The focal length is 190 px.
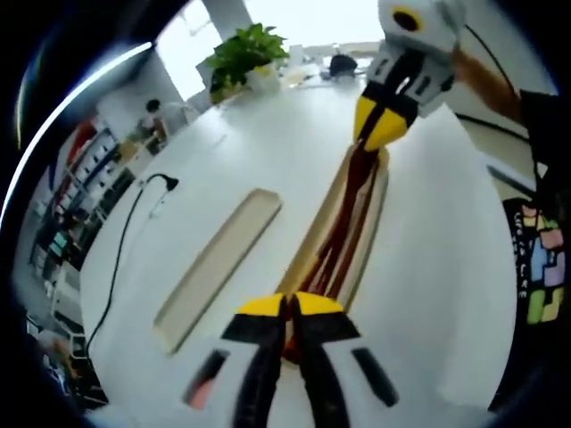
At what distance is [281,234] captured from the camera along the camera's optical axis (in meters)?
0.19

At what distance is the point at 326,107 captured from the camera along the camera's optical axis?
38.6cm

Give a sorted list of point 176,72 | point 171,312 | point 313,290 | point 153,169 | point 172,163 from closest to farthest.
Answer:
point 313,290
point 171,312
point 172,163
point 153,169
point 176,72

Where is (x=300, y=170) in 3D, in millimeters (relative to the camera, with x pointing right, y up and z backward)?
(13, 55, -254)

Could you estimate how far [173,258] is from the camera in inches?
8.82

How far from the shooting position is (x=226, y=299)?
0.16 metres

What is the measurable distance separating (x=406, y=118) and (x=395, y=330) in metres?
0.17

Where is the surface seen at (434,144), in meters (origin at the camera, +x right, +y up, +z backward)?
(0.214, 0.098, -0.205)

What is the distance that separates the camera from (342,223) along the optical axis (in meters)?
0.16

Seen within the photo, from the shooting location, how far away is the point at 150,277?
214 mm

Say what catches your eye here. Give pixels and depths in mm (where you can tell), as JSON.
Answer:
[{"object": "open wooden cutlery case", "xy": [373, 223], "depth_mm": 165}, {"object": "leafy green potted plant", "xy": [243, 55], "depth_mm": 589}, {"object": "black power cable", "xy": [119, 245]}, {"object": "dark brown utensil", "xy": [343, 223], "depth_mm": 161}, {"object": "round white table", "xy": [268, 143], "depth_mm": 345}]

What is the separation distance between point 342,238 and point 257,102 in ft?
2.27

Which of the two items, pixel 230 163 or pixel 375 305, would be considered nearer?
pixel 375 305

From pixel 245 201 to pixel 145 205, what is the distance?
35.7 cm

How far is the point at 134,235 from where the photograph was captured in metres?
0.32

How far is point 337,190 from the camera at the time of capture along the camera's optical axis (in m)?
0.18

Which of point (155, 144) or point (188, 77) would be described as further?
point (188, 77)

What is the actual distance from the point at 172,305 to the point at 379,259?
23.4 cm
